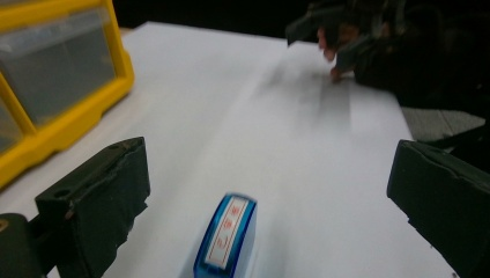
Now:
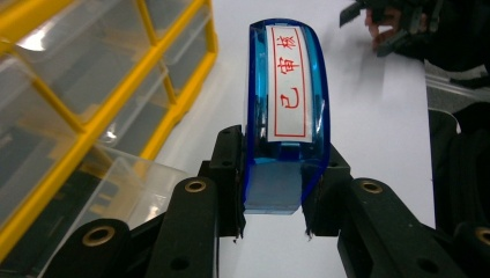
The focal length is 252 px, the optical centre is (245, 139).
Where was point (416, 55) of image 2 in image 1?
[384, 84]
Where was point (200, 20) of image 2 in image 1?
[88, 20]
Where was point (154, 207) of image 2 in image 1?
out of view
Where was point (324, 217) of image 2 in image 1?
out of view
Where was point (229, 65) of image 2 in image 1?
[149, 96]
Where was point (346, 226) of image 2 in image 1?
on the gripper
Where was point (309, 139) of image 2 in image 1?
moved
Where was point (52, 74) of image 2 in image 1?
out of view
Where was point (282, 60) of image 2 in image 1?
moved
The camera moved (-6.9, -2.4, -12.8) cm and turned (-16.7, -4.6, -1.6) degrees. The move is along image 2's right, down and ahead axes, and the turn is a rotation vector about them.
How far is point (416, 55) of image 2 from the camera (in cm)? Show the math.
In image 1: (384, 84)
Lens distortion: small
Corrected for the turn = (384, 84) rotated by (16.7, 4.6, 1.6) degrees = (434, -1)
Disparity in y = -1 − 55 = -56 px
Pixels from centre = -1 − 139 = -140 px
Depth = (focal length × move down − pixels from centre × move ahead) / disparity = (252 × (-2.4) − (-140) × (-12.8)) / (-56) = (-604.8 − 1792) / (-56) = -2396.8 / (-56) = 42.8 cm
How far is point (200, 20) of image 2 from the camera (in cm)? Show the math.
In image 1: (88, 20)
Lens distortion: small
Corrected for the turn = (88, 20) rotated by (16.7, 4.6, 1.6) degrees = (91, -83)
Disparity in x = 91 − 200 = -109 px
Pixels from centre = 91 − 245 = -154 px
Depth = (focal length × move right − pixels from centre × move ahead) / disparity = (252 × (-6.9) − (-154) × (-12.8)) / (-109) = (-1738.8 − 1971.2) / (-109) = -3710 / (-109) = 34.0 cm
